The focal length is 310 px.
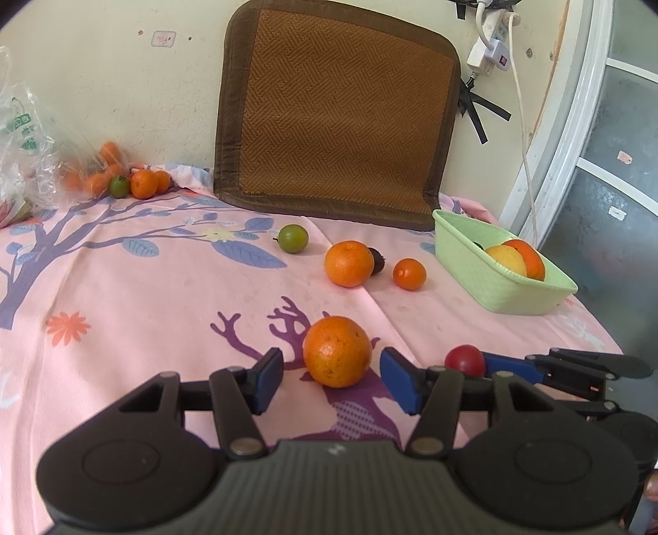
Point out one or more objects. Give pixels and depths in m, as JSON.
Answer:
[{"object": "large orange", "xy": [337, 351], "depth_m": 0.142}, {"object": "woven mat", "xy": [341, 119], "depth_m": 0.401}, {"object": "green fruit", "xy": [293, 238], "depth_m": 0.267}]

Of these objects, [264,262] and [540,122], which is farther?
[540,122]

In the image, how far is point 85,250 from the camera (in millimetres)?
188

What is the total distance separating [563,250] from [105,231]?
2.497 ft

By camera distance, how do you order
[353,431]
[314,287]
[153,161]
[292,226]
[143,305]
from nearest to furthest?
[353,431], [143,305], [314,287], [292,226], [153,161]

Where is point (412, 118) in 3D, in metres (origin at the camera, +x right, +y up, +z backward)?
(0.120, 0.262, -0.429)

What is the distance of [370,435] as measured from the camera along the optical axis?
0.14 m

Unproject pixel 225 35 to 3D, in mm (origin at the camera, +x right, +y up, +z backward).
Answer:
(-147, 326, -285)

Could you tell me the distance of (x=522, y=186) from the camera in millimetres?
591

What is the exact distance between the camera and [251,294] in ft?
0.69

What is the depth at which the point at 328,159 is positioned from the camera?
0.43 m

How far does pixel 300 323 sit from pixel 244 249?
0.10m

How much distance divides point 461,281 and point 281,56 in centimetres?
36.8

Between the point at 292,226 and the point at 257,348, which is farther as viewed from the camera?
the point at 292,226

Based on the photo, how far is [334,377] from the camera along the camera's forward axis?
14.6 centimetres

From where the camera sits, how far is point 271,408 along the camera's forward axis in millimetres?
141

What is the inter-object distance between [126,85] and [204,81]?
4.55 inches

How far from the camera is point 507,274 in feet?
0.81
